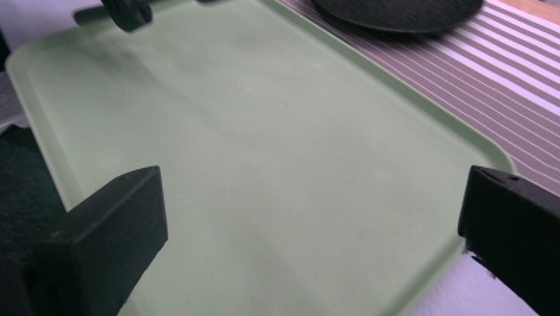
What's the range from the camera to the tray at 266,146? 24 cm
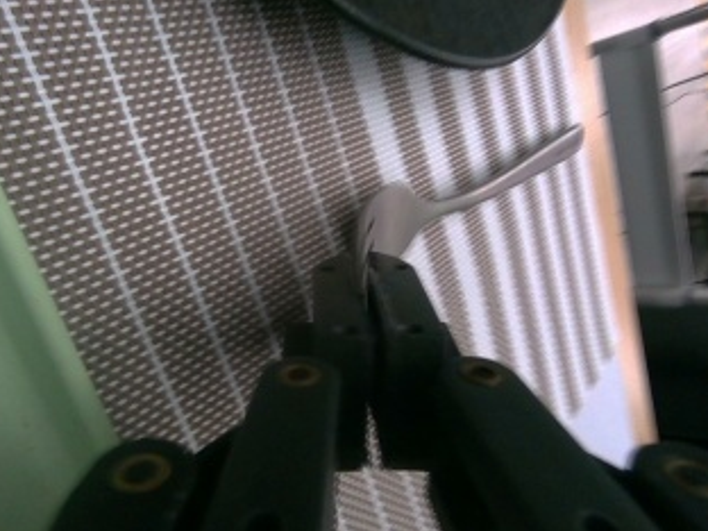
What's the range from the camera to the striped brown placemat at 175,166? 9 cm
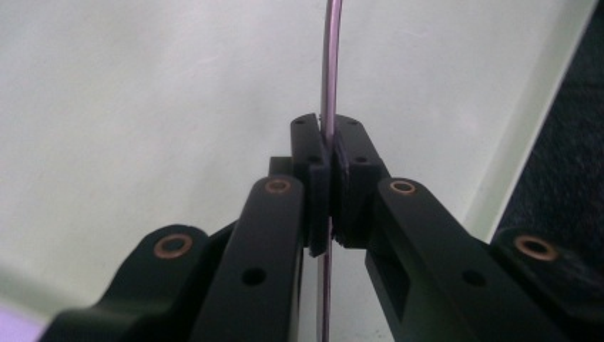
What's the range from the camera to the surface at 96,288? 13 cm
